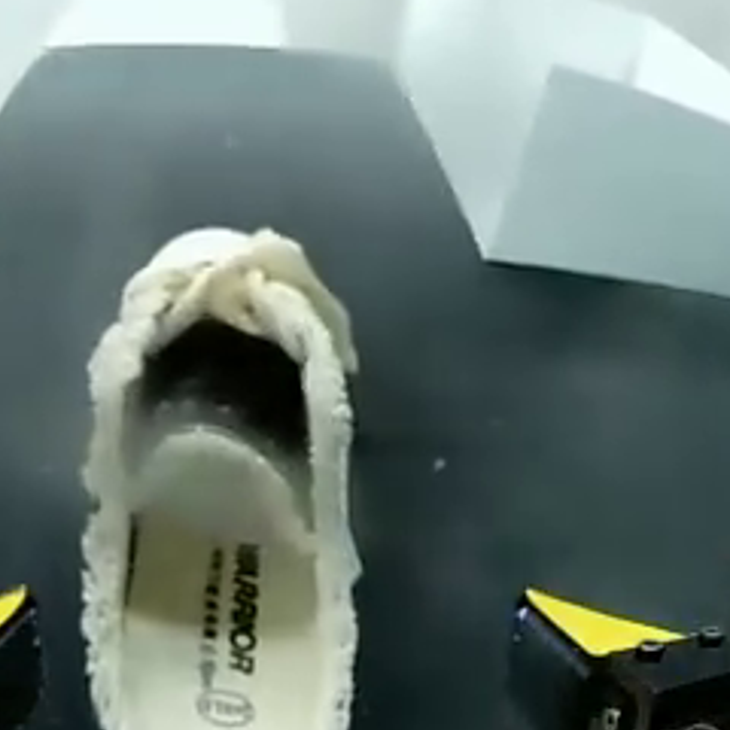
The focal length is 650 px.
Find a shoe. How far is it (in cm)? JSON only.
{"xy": [223, 564], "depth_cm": 20.6}
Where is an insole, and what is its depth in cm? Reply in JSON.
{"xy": [223, 685], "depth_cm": 17.9}
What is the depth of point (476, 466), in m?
0.288
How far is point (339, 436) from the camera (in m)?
0.184
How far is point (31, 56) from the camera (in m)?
1.354
